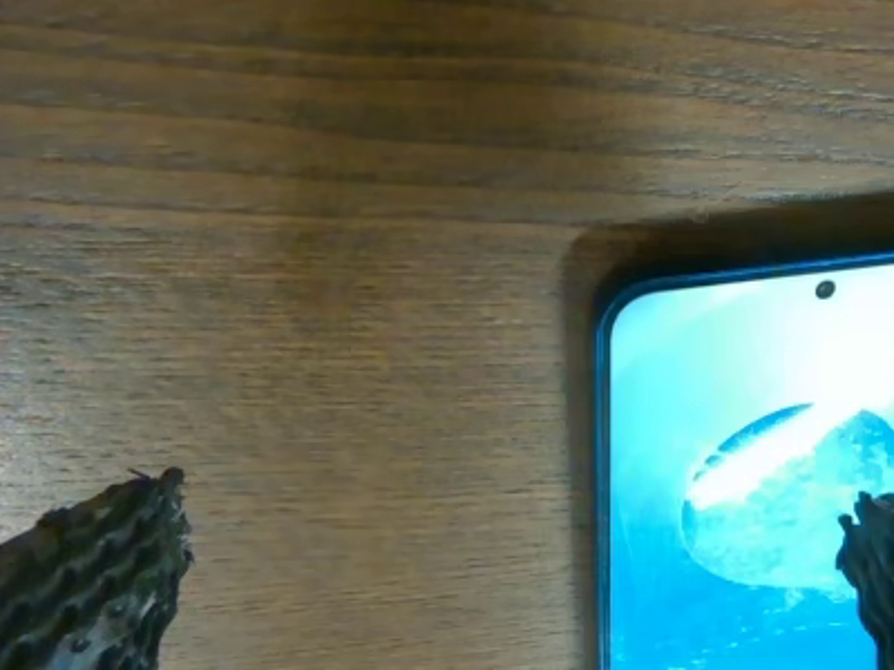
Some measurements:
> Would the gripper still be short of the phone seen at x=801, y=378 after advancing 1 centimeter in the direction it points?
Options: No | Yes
Yes
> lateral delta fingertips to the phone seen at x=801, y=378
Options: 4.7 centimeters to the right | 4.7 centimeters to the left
4.7 centimeters to the right
